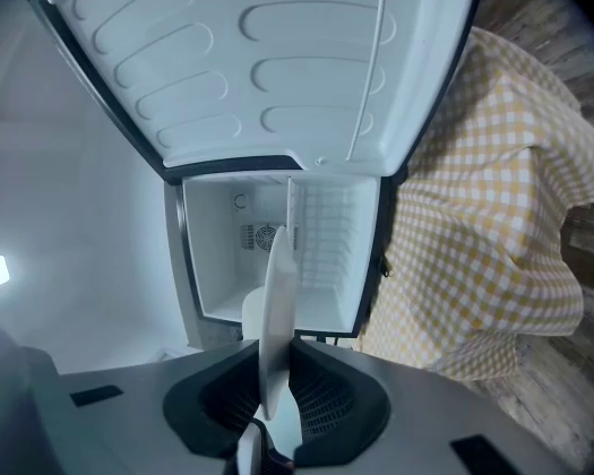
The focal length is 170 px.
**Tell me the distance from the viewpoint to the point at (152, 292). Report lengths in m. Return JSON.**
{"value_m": 1.406}

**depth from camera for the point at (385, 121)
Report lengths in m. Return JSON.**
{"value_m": 0.197}

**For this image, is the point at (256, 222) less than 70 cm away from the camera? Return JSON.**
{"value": true}

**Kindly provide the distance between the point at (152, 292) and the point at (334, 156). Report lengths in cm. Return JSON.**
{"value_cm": 210.2}

